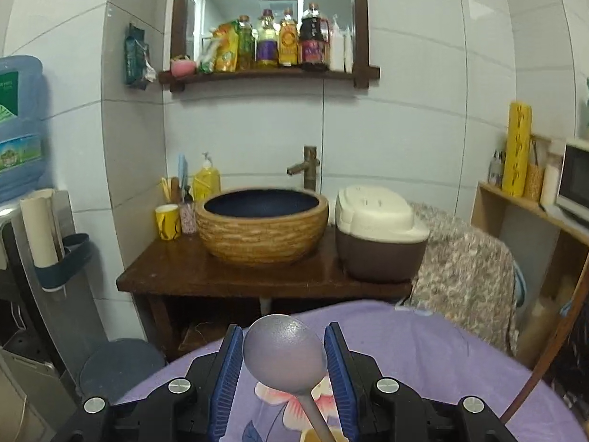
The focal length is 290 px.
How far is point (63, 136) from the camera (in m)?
0.582
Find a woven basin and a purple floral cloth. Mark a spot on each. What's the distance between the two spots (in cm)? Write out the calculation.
Woven basin: pixel (255, 227), depth: about 66.3 cm
Purple floral cloth: pixel (408, 349), depth: about 45.7 cm
Offset across the image: about 36.2 cm
Depth offset = 66.3 - 45.7 = 20.6 cm
Total distance = sqrt(offset across the image^2 + depth offset^2) = sqrt(36.2^2 + 20.6^2) = 41.7 cm
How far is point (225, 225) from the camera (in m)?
0.675
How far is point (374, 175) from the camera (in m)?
1.032
